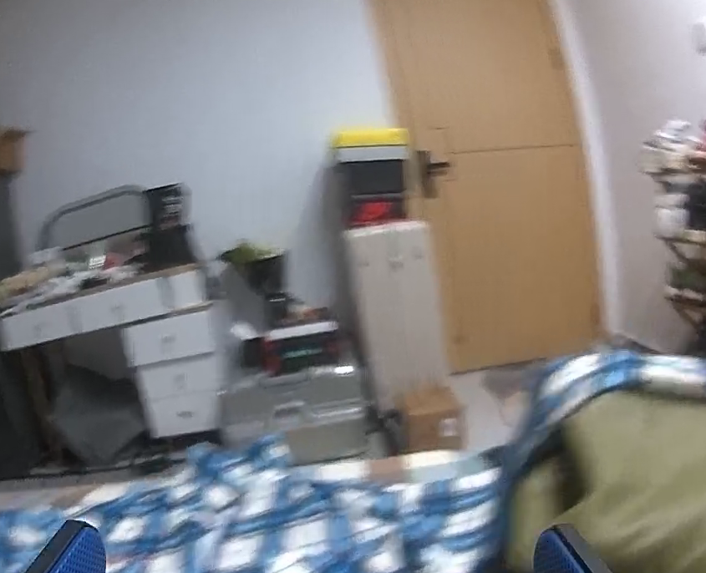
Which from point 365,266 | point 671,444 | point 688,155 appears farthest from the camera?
point 365,266

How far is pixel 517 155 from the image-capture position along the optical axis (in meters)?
2.088

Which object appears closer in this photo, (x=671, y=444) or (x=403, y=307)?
(x=671, y=444)

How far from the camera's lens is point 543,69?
202.7 cm

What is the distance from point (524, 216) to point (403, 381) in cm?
92.1

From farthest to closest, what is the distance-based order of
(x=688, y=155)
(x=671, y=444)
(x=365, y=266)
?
(x=365, y=266), (x=688, y=155), (x=671, y=444)

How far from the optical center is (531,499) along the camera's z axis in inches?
11.47

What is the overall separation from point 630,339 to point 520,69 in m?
1.236

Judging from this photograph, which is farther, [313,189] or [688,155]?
[313,189]

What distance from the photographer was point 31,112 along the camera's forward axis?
200.7 cm

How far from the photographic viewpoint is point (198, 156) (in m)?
2.077

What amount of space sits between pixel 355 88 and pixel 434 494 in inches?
73.19

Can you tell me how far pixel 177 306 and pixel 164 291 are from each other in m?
0.073

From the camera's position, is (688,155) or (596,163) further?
(596,163)

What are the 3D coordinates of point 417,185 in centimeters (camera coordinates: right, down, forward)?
(26.7, -42.5, 211.8)

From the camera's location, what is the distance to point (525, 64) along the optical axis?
203.1cm

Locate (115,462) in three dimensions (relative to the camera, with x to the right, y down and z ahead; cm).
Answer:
(-94.0, 67.3, 180.3)

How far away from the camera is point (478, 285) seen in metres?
2.167

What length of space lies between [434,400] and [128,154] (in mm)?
1622

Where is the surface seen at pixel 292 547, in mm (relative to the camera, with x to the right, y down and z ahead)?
(-61, 264, 475)

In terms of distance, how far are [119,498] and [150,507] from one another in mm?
73

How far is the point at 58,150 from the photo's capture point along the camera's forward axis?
6.698ft

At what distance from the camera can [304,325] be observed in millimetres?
1666
